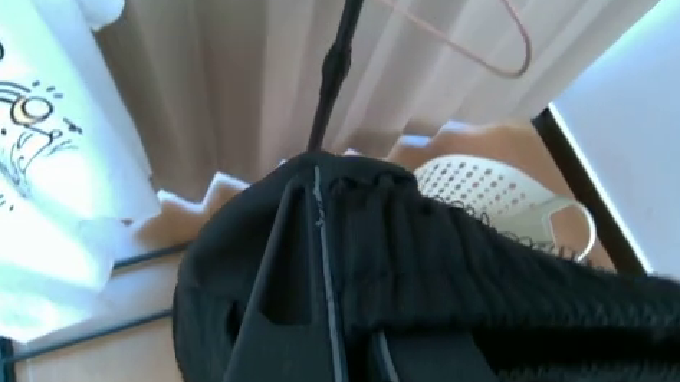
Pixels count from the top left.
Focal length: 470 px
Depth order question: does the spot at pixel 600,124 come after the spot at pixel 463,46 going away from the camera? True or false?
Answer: True
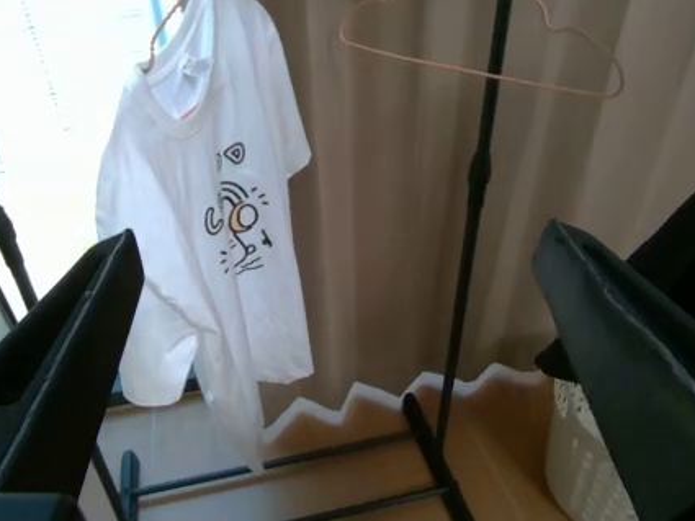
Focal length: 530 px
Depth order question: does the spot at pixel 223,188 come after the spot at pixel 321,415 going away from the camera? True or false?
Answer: False
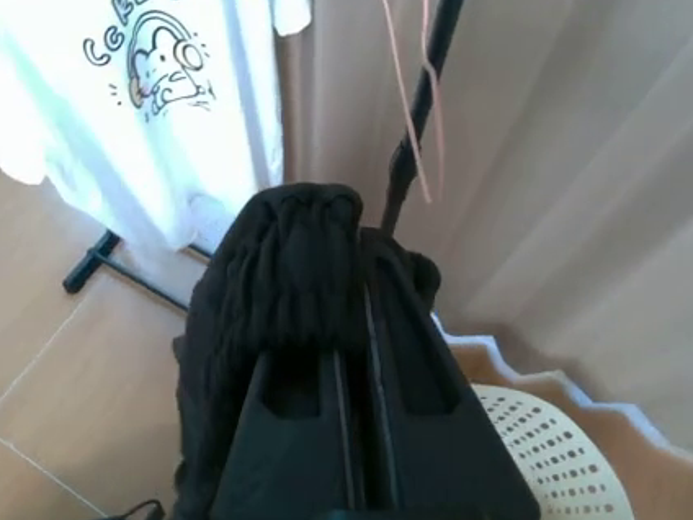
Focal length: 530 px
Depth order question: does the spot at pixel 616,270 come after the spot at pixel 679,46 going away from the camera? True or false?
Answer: True
